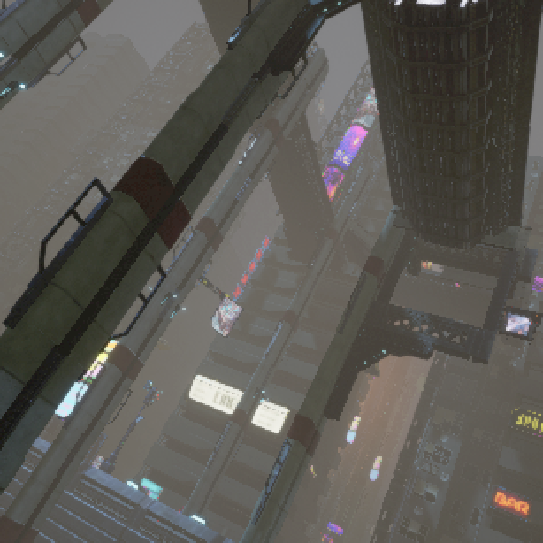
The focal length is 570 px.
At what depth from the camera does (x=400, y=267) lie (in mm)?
29785

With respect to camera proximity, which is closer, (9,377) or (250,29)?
(9,377)

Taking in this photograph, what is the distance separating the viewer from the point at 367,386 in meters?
67.9

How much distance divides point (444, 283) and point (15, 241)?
6022 centimetres

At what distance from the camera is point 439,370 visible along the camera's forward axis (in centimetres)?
5124

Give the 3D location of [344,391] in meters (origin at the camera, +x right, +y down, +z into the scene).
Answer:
(3.41, 5.51, 26.67)

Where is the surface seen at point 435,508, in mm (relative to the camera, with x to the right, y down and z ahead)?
(12492, 17761, 43647)

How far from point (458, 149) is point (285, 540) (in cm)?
4671

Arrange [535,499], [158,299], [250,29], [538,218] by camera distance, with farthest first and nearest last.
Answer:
[538,218], [535,499], [158,299], [250,29]

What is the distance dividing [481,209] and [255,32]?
1265 cm

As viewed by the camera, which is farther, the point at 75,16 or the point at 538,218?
the point at 538,218

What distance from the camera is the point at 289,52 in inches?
615

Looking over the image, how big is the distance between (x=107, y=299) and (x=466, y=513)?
40.8 meters

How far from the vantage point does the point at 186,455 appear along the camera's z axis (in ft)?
176

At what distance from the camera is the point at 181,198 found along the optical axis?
553 inches

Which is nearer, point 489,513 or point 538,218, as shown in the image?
point 489,513

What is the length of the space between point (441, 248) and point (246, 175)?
508 inches

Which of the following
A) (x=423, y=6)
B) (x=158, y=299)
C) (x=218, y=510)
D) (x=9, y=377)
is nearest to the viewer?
(x=9, y=377)

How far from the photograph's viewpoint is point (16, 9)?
67.4 ft

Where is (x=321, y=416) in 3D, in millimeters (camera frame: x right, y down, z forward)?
(2311, 6577, 26415)

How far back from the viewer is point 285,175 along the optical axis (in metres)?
49.5

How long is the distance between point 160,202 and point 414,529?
38.8 meters

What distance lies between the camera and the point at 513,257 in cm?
2831
